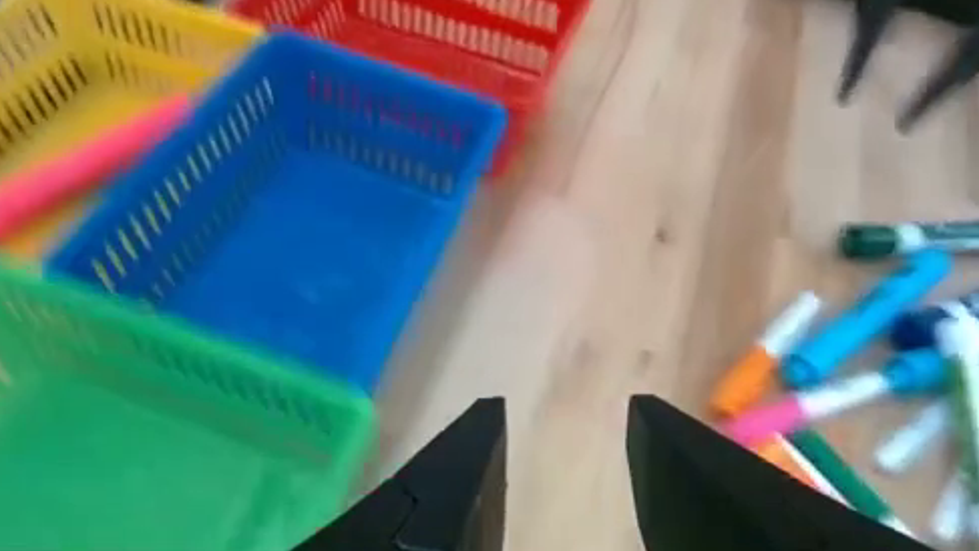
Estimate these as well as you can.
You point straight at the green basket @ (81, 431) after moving sixteen centimetres left and six centimetres down.
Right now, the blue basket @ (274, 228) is twenty-two centimetres from the gripper tips.
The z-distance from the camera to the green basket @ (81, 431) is twenty-three centimetres.
